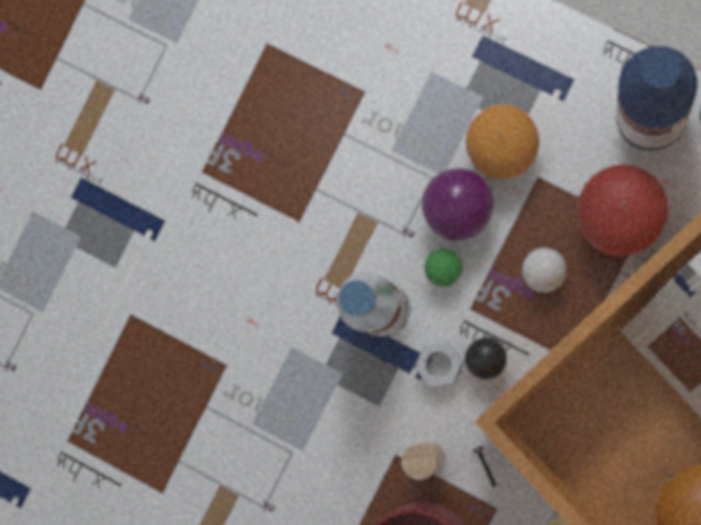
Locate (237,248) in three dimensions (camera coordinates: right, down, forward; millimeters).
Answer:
(-108, -13, 1206)

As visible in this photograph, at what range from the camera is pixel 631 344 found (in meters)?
1.12

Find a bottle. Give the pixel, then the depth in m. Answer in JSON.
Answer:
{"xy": [373, 305], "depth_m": 1.040}

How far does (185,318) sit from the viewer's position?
1.21 metres

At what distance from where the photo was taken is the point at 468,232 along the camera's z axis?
111.5cm

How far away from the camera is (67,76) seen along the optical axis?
1.26 m

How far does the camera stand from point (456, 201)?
3.613ft

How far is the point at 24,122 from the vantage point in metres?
1.26

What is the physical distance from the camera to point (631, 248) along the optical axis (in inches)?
42.46

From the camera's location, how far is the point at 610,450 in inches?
43.82

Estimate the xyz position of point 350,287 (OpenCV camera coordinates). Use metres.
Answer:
(0.000, 0.021, 1.039)

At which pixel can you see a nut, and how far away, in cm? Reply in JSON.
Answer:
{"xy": [425, 359], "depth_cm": 113.8}
